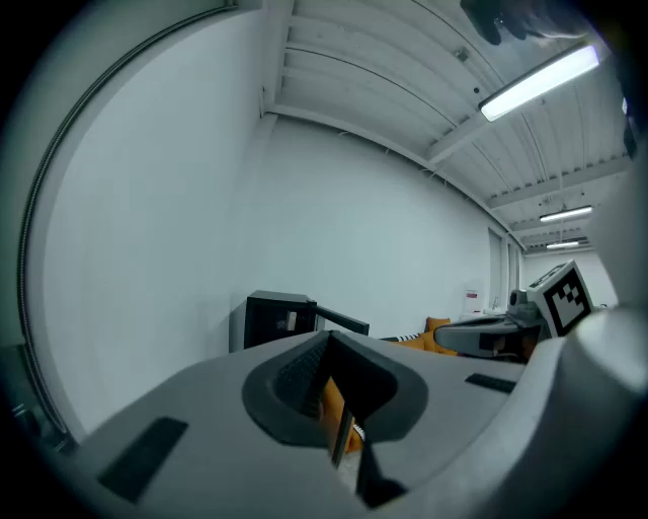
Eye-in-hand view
far object pixel (430, 230) vs pixel (293, 166) = Pixel (430, 230)
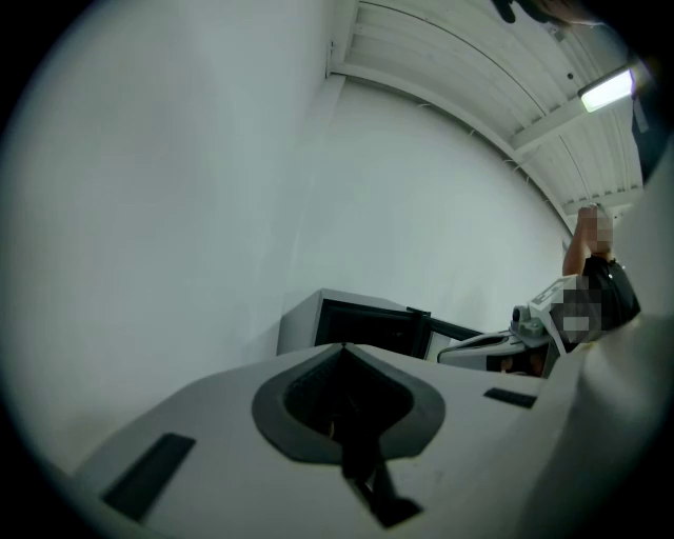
far object pixel (277, 200) vs pixel (392, 260) = Pixel (392, 260)
